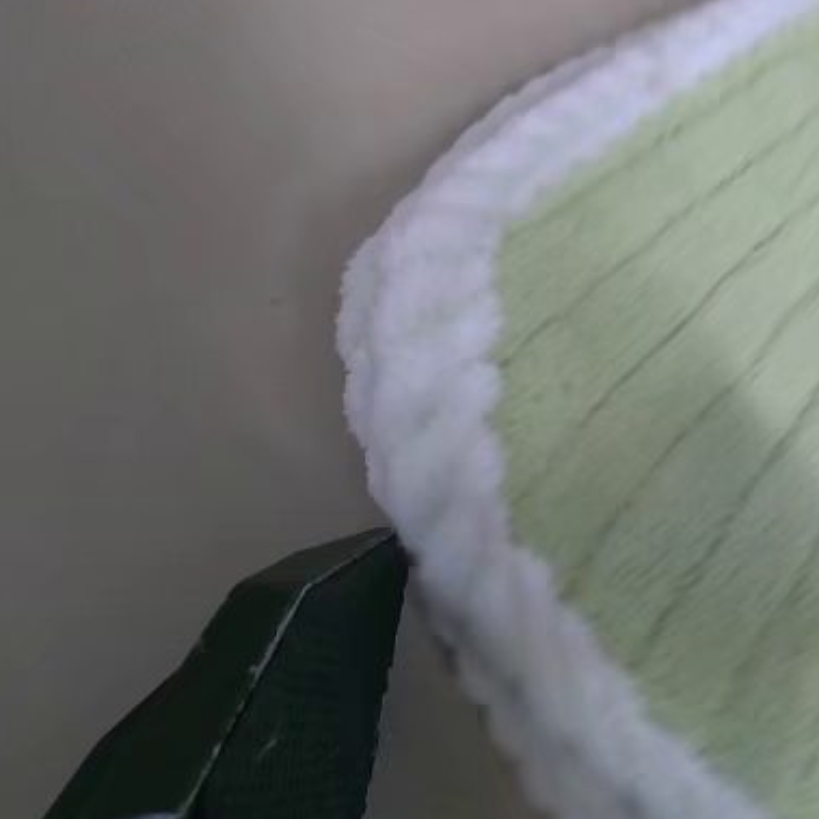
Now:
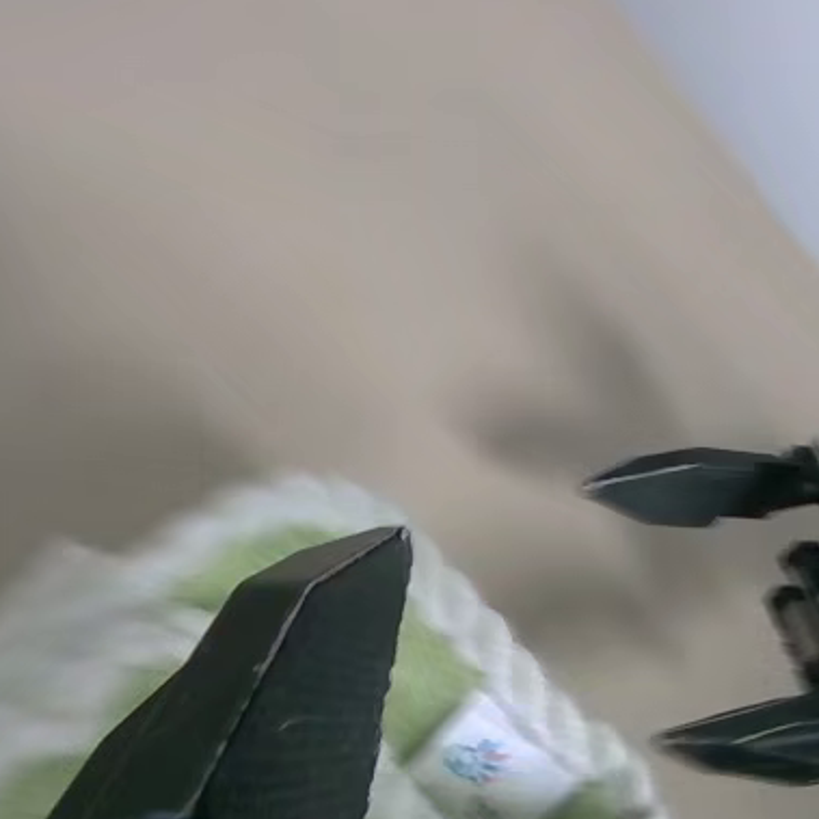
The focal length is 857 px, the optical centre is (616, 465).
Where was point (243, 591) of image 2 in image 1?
on the gripper
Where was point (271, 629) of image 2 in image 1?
on the gripper
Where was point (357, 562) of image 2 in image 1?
on the gripper
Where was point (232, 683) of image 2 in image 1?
on the gripper
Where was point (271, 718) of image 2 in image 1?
on the gripper
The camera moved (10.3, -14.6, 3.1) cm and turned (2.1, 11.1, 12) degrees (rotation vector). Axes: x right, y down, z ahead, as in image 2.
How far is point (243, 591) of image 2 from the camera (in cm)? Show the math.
In image 1: it moves with the camera, so can't triangulate
Estimated depth ≈ 7.5 cm
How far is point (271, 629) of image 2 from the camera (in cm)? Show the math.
In image 1: it moves with the camera, so can't triangulate
Estimated depth ≈ 7.0 cm
